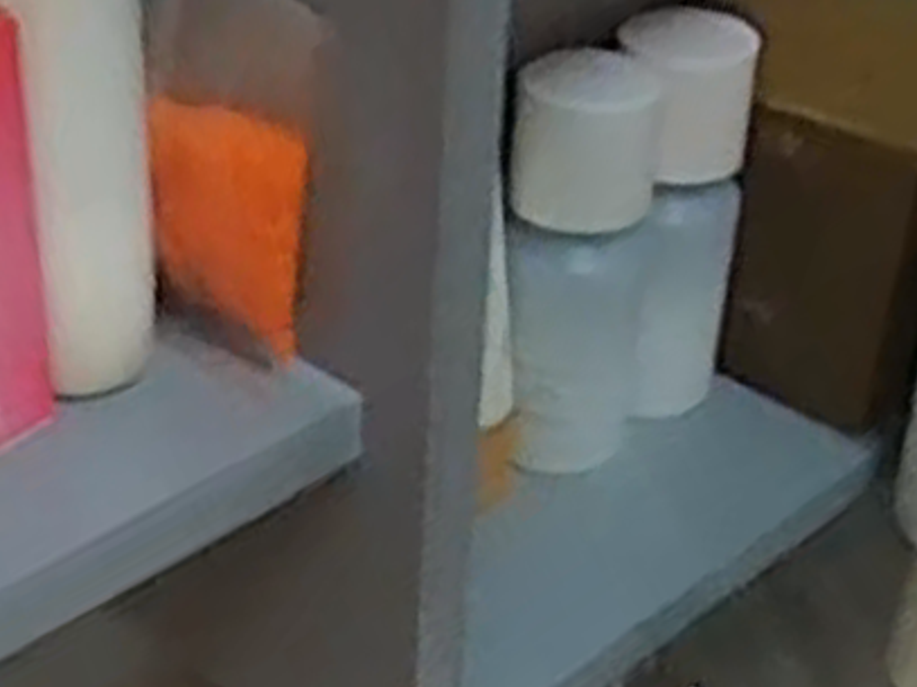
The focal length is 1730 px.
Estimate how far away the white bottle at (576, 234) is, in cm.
52.8
